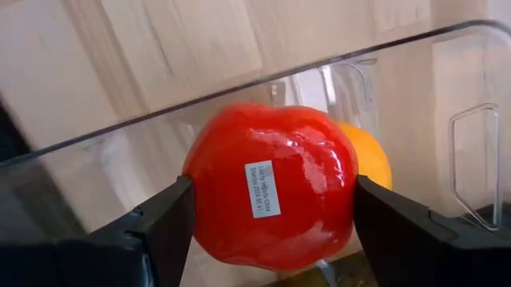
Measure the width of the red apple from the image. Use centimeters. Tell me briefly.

Somewhere near 5.8 cm.

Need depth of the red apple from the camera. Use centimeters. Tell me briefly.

Close to 8.9 cm.

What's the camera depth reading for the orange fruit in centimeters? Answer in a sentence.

That's 17.5 cm.

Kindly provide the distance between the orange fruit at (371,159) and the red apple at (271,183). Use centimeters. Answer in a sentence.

It's about 11.3 cm.

